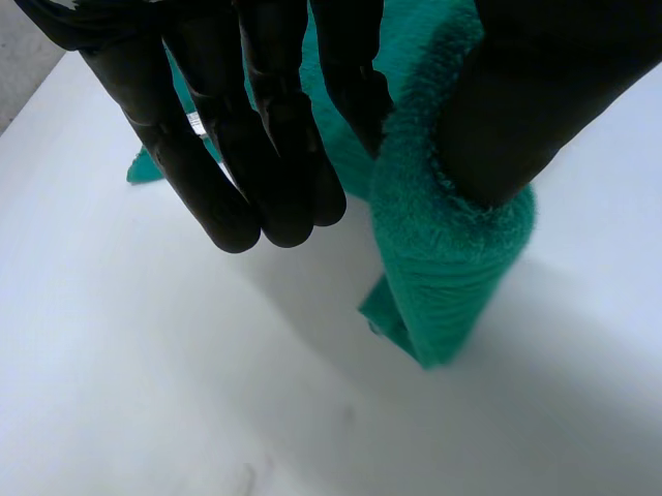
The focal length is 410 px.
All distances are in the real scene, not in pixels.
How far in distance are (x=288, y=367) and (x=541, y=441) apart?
0.10m

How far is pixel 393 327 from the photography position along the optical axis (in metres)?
0.17

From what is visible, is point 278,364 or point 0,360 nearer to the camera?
point 278,364

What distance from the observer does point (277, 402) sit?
0.17 m

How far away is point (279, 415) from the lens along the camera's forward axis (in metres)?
0.17

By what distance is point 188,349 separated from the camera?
0.21 metres

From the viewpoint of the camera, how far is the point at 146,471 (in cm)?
19.2

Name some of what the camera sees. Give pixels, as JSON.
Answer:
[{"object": "towel", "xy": [445, 269]}]

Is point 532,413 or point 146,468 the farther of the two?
point 146,468

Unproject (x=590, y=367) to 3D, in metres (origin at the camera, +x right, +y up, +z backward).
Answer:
(0.089, -0.040, -0.139)

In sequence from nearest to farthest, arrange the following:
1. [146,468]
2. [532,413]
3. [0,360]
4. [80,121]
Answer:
[532,413]
[146,468]
[0,360]
[80,121]

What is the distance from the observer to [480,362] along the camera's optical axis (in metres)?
0.15

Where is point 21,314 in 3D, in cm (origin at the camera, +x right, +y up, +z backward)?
(-23.6, -4.8, -30.5)

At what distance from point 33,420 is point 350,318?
215mm

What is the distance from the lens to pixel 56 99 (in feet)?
1.56

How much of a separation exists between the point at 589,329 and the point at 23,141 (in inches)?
22.86

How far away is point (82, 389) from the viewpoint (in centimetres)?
23.8

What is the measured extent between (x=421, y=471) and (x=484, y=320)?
5.9 cm
